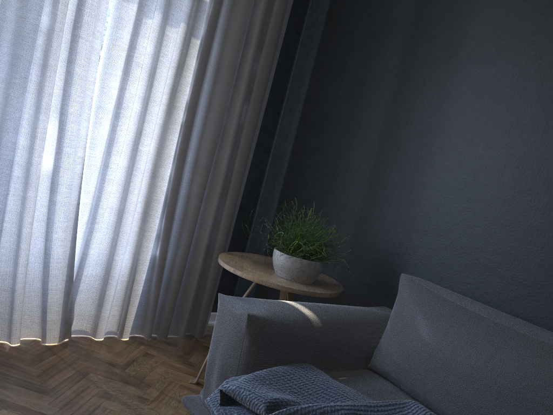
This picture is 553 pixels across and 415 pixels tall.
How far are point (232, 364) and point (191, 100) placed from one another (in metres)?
1.42

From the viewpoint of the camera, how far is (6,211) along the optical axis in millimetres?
2049

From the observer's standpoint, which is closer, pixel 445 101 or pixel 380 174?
pixel 445 101

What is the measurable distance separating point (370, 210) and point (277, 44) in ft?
3.56

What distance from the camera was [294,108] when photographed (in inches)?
116

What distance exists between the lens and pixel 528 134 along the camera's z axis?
181 centimetres

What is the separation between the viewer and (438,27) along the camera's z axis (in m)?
2.20

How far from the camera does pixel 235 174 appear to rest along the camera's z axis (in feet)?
8.79

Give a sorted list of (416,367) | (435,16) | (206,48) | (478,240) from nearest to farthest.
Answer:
(416,367) → (478,240) → (435,16) → (206,48)

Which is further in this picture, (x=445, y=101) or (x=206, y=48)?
(x=206, y=48)

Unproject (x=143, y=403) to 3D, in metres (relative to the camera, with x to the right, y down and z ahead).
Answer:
(-0.54, 0.77, 1.95)

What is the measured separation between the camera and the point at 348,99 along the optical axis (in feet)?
8.48

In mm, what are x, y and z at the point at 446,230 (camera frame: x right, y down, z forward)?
(716, 64, 2012)

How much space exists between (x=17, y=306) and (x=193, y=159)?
3.56ft

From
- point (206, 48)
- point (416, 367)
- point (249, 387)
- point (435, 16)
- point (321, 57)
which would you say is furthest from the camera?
point (321, 57)

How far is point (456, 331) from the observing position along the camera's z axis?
1530 mm

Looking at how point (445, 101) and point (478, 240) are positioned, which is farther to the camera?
point (445, 101)

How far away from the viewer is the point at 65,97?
2.06 m

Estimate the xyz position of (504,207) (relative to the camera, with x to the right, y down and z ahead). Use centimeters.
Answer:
(88, -3, 184)

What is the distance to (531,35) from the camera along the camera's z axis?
186 cm

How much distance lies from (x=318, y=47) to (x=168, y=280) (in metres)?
1.61

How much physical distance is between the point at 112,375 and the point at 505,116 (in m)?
1.97

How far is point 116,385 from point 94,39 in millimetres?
1506
